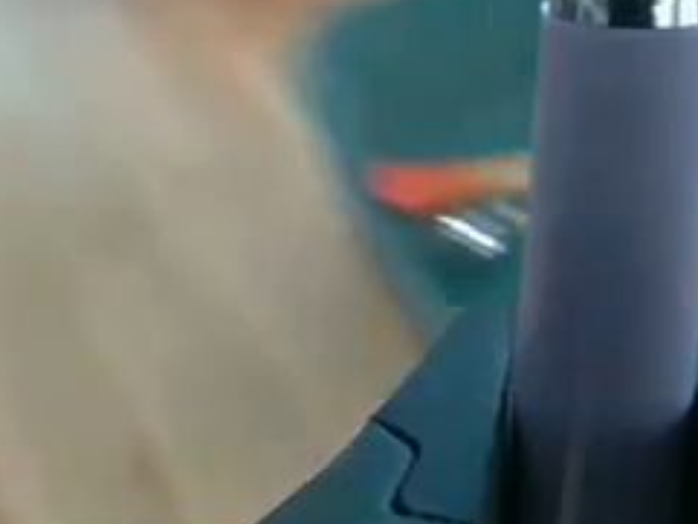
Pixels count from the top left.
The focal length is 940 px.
Query: Is pixel (467, 427) nearer to the point the photo was taken from than pixel (111, 189)? Answer in JSON.
Result: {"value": true}
Query: Kindly provide the distance between pixel (192, 79) and the lavender-handled spoon at (621, 154). In centimeters, please. Answer in JSON.
Result: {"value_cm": 33.2}
Query: Seen from the camera, which is farther off, the lavender-handled spoon at (621, 154) or pixel (192, 79)? Answer in JSON.
Result: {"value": "pixel (192, 79)"}
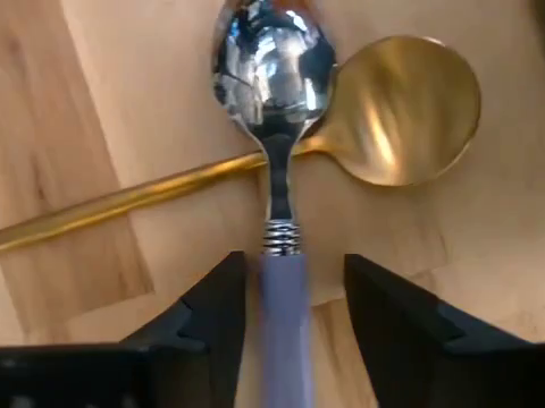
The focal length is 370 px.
Query: Kindly provide the distance between the gold spoon at (399, 108) and pixel (184, 33). In centimeters, please. Answer in JSON.
Result: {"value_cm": 6.3}
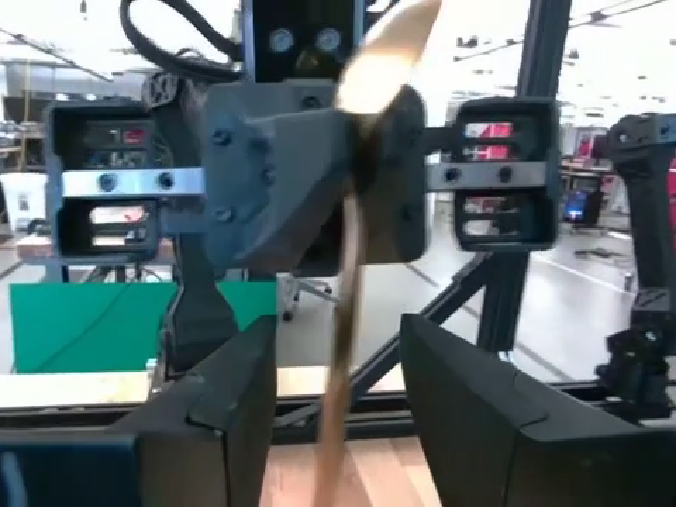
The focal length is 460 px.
Query: Kindly provide the distance between the small red displays at (489, 133) and pixel (49, 27). In centimeters, please. Answer in JSON.
Result: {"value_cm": 544.9}
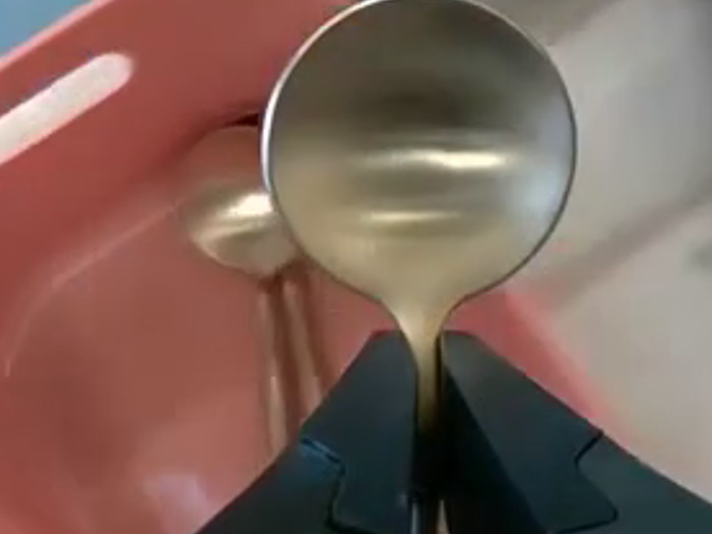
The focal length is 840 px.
Query: Kindly provide the distance between pixel (341, 135) and the gold spoon at (416, 145). In centimeters, please. Answer in JSON.
Result: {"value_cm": 0.9}
